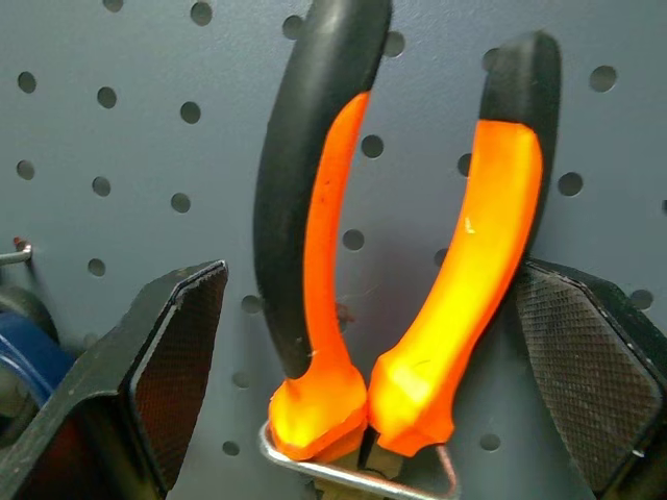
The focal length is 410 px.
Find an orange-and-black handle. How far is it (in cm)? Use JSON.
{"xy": [415, 377], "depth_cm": 9.2}
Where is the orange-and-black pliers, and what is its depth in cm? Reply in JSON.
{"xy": [323, 408], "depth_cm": 8.8}
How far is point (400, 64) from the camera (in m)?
0.109
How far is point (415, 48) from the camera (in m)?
0.107
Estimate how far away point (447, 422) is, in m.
0.096
